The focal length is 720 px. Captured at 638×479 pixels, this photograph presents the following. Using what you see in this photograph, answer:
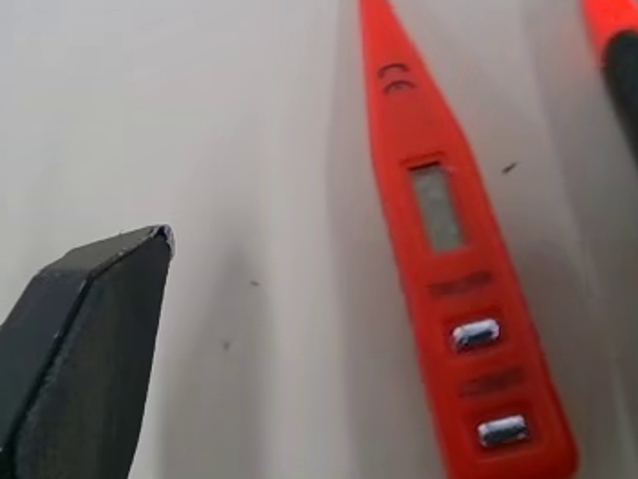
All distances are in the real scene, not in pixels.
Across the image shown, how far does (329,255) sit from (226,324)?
2.1 centimetres

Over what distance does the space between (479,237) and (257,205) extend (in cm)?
4.5

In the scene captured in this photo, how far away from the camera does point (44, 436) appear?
65mm

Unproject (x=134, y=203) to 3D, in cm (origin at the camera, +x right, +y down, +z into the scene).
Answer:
(-3.6, -0.7, 14.0)

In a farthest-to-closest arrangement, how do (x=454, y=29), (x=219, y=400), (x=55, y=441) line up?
1. (x=454, y=29)
2. (x=219, y=400)
3. (x=55, y=441)

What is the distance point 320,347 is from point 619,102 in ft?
0.22

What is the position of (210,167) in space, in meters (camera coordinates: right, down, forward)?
(-0.021, -0.014, 0.140)

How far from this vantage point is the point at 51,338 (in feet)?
0.23

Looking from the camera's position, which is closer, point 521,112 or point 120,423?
point 120,423

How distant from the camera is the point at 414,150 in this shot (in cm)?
11.6

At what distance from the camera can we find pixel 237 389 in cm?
11.7

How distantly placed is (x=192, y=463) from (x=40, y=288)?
4.9 centimetres

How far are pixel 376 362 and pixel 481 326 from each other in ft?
0.07

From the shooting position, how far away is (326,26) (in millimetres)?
151

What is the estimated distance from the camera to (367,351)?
11.4 cm

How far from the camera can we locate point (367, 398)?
0.11 metres

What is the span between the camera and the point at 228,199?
0.445 ft

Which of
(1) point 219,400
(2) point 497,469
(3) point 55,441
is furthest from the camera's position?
(1) point 219,400

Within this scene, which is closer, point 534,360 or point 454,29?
point 534,360

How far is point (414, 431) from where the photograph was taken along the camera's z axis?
10.6cm

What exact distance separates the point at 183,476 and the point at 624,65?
0.10 meters

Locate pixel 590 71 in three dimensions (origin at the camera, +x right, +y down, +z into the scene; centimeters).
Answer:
(5.1, -3.2, 13.1)

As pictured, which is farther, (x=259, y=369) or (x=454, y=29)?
(x=454, y=29)
